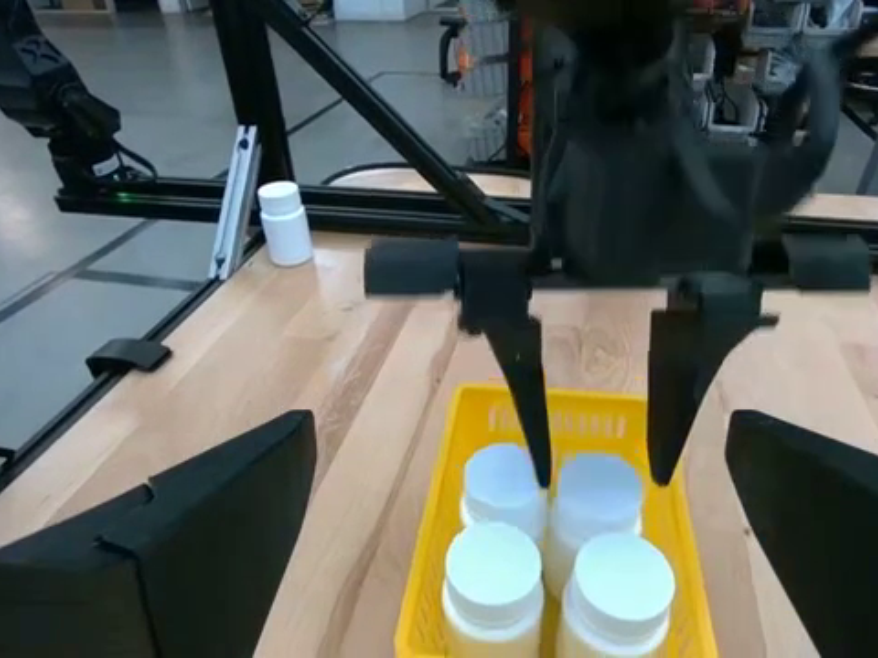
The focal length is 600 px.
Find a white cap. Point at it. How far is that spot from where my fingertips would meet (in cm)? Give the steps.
Where the fingertips would meet: pixel (518, 433), depth: about 10.9 cm
White cap: pixel (492, 556), depth: about 22.1 cm
Ahead = object depth - fingertip depth = 22.1 - 10.9 = 11.2 cm
Right of the fingertips: about 0.2 cm
Down from the fingertips: about 6.6 cm
Distance = sqrt(ahead^2 + right^2 + down^2) = sqrt(11.2^2 + 0.2^2 + 6.6^2) = 13.0 cm
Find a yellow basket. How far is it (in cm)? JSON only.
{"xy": [595, 421], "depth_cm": 31.9}
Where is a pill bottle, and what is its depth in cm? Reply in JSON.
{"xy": [599, 483], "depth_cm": 25.0}
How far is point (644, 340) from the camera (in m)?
0.449
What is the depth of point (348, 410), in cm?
39.5
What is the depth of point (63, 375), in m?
1.722
